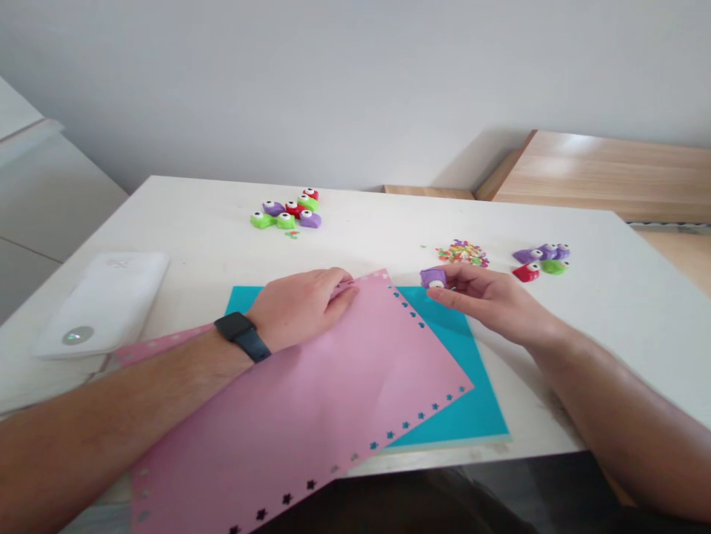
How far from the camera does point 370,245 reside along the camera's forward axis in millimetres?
371

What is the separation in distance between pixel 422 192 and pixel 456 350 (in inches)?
34.35

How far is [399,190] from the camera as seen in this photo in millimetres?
942

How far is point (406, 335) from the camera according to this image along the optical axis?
0.28m

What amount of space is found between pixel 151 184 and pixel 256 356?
1.401 ft

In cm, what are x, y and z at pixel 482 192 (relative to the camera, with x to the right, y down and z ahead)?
(52.3, -40.6, 91.1)

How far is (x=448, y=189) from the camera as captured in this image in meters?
0.96

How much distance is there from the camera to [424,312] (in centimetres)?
29.5

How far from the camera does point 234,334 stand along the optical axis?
0.21m

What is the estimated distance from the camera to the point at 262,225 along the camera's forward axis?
0.36 metres

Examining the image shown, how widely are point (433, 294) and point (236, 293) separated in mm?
238

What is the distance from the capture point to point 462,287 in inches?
11.31

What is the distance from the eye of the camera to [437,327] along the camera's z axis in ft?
0.94

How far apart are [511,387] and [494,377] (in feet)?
0.07

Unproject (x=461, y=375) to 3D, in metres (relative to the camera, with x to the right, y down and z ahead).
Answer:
(0.119, 0.161, 0.256)

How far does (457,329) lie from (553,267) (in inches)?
9.20

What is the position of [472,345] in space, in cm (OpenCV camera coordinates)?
(14.6, 12.9, 28.1)

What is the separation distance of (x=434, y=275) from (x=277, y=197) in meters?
0.32
